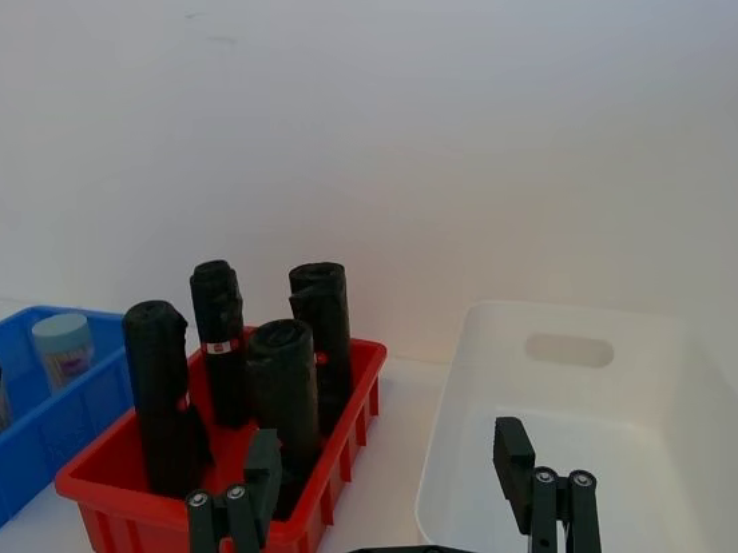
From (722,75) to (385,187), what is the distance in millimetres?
313

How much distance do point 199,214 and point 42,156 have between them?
0.749 ft

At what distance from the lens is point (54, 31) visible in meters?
0.599

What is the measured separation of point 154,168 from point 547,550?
621mm

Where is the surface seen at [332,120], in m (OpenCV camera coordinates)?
(-0.038, -0.162, 0.546)

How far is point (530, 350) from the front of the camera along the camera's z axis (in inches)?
19.75

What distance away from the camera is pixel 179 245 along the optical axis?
26.19 inches

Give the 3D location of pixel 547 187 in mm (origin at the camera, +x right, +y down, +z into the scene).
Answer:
(173, -86, 507)

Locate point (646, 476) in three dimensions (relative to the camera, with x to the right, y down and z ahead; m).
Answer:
(0.233, 0.168, 0.435)

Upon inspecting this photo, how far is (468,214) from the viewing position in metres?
0.541

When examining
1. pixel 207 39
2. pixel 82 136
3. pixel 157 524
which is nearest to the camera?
pixel 157 524

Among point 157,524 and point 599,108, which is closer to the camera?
point 157,524

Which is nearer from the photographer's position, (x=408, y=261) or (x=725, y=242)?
(x=725, y=242)

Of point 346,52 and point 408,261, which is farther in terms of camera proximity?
point 408,261

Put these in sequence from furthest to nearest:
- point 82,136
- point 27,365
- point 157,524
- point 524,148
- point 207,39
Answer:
point 82,136, point 27,365, point 207,39, point 524,148, point 157,524

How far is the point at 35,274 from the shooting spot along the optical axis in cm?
75.6

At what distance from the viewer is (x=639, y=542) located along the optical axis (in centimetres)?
37.8

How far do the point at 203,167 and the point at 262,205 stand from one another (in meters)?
0.082

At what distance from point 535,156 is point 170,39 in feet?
1.326

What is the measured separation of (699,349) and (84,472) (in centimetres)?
47.4

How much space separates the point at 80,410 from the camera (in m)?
0.468

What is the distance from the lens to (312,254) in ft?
2.018

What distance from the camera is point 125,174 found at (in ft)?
2.121
